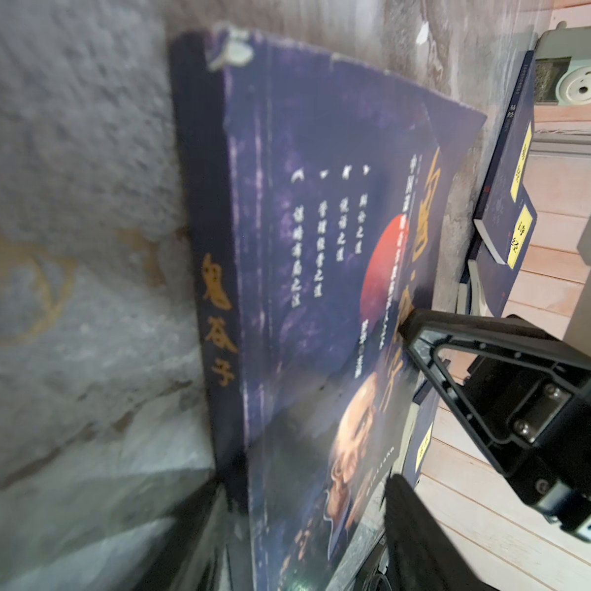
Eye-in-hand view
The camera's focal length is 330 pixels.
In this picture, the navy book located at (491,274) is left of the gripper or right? Right.
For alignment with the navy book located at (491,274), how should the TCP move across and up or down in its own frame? The sideways and vertical offset from the gripper's axis to the navy book located at (491,274) is 236 mm right and 73 mm down.
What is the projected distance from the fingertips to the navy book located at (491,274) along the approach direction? The navy book located at (491,274) is 331 mm ahead.
